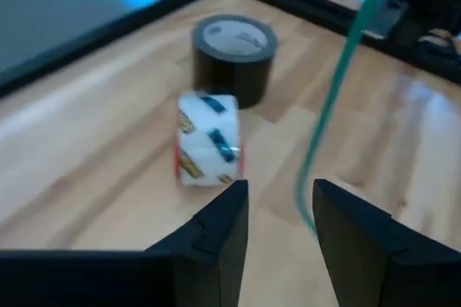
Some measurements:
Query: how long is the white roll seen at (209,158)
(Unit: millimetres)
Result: 79
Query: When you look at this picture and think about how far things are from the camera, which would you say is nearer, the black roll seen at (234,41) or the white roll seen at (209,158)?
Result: white roll
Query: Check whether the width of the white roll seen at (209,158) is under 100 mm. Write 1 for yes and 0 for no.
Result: 1
